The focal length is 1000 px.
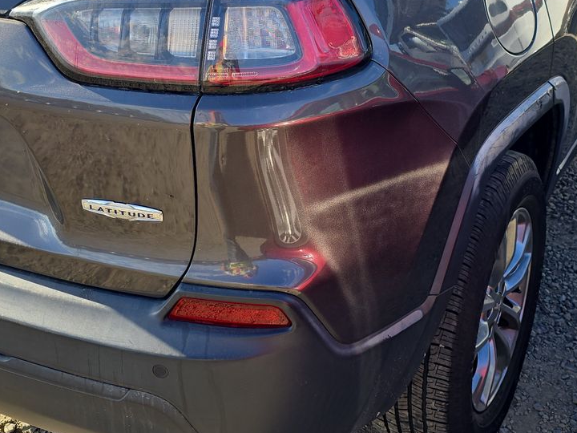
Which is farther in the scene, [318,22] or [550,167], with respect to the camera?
[550,167]

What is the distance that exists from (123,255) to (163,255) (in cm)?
8

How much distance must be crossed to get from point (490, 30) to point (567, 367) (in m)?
1.32

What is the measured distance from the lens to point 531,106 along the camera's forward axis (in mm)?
2572

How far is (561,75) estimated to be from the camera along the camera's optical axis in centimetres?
283

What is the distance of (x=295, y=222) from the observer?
1790mm

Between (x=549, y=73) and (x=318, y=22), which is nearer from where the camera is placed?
(x=318, y=22)

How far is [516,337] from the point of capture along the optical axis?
2836mm

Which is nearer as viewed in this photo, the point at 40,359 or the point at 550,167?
the point at 40,359

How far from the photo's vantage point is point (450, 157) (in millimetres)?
2108

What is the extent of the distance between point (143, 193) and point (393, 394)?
0.73 metres

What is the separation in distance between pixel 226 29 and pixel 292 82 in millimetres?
149

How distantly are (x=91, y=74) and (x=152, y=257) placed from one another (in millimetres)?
349

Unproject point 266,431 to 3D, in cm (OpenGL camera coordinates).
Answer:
(-4, -40, -191)

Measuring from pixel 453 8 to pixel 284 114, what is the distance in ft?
1.97

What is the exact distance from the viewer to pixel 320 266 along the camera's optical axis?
183cm

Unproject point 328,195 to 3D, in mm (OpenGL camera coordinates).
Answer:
(72, 39, -1816)

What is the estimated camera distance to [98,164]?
1.81 metres

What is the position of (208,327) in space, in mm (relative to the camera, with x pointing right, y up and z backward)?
(-143, -197, -1816)

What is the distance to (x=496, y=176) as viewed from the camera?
7.88 ft

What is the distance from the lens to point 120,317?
185cm
